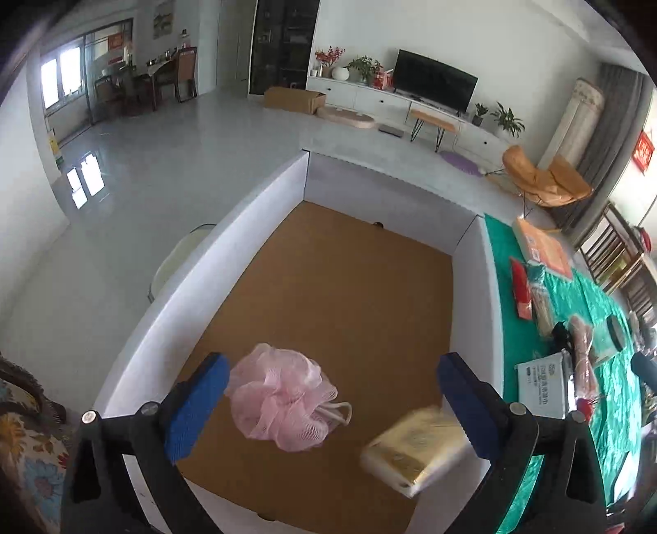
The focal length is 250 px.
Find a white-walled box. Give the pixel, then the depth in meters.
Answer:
[255, 229], 0.306 meters

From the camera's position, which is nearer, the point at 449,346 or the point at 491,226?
the point at 449,346

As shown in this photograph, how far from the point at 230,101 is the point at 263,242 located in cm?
334.8

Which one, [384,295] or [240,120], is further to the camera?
[240,120]

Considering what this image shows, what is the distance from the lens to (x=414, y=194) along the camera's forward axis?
1.192 feet

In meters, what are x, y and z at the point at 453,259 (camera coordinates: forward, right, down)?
(0.395, 0.208, -0.038)

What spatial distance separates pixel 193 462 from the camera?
17.2 centimetres

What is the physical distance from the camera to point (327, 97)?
7.489 feet

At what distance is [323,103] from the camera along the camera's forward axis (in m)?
2.26

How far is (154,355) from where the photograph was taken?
17.7 cm

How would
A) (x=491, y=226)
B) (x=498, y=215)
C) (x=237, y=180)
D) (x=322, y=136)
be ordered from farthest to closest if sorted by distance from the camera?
(x=322, y=136) → (x=498, y=215) → (x=237, y=180) → (x=491, y=226)

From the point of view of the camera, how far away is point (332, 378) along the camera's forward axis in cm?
25.8

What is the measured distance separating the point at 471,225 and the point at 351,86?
2.67m

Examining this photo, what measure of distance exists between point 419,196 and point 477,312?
0.20 m

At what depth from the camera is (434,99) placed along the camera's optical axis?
201.3cm

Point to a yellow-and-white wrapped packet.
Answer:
(417, 450)

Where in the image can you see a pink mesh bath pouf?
(279,397)

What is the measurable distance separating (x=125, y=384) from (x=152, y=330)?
54 mm

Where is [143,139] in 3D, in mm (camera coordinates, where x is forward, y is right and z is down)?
(1785, -1968, -1494)

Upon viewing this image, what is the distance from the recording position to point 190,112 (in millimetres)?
2237
